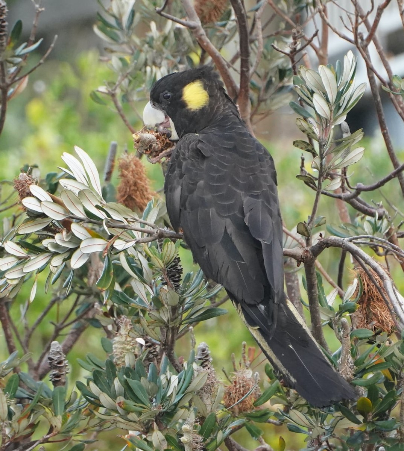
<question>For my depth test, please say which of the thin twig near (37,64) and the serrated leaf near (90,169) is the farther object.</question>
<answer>thin twig</answer>
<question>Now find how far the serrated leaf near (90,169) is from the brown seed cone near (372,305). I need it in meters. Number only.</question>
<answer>0.442</answer>
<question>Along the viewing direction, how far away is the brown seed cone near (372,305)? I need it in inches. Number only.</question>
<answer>44.9</answer>
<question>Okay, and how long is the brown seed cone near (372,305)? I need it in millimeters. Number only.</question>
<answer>89</answer>
